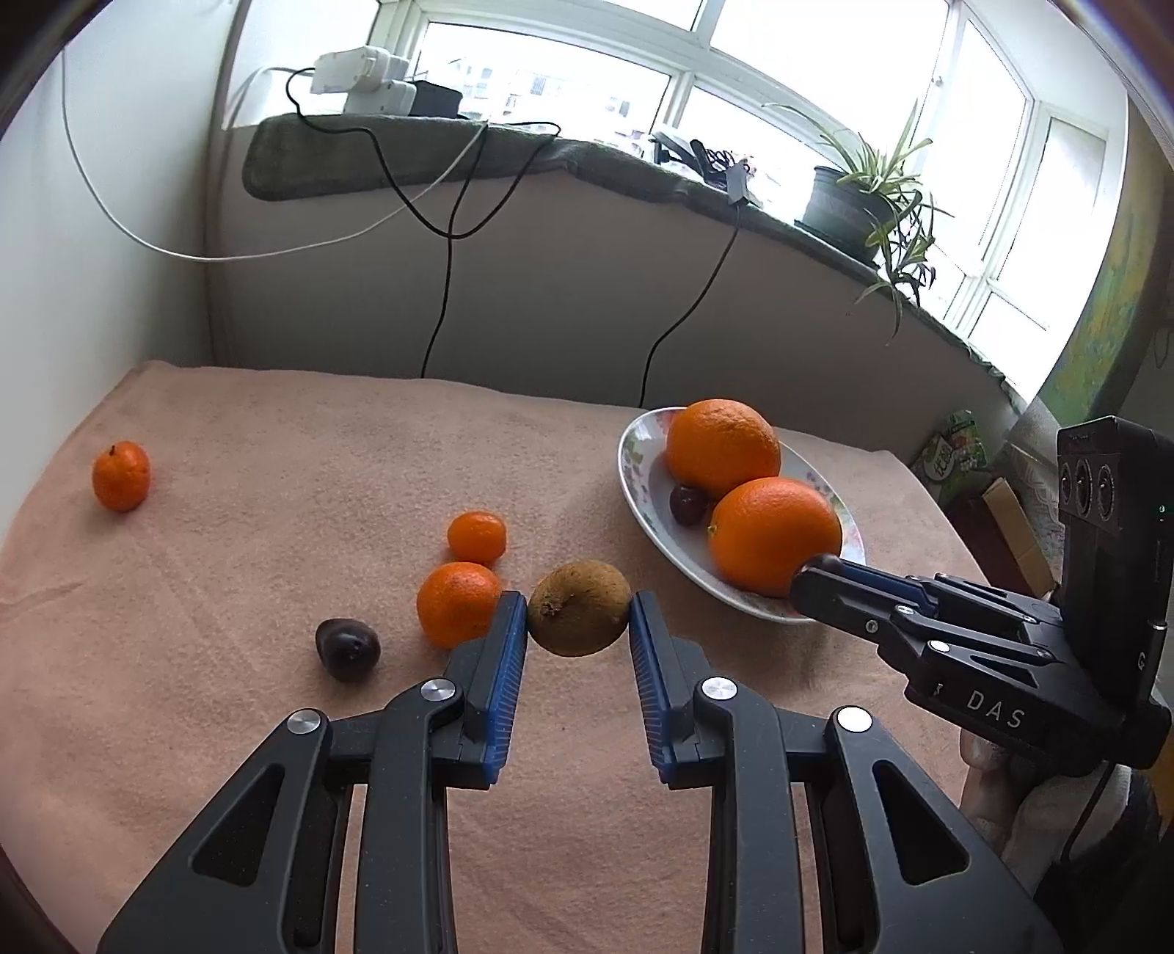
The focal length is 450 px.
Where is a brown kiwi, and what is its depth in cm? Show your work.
Position in the image: (578, 609)
Opposite edges: (570, 657), (587, 559)
Apparent size = √((587 − 570)² + (657 − 559)²) = 99 px
True size ≈ 2.7 cm
Depth = focal length × true size / apparent size = 450 × 2.7 / 99 = 12.3 cm
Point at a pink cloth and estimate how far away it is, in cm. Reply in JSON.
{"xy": [256, 515], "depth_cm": 18.8}
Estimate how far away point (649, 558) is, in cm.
24.5
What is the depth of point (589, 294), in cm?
42.5
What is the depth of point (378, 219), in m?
0.329
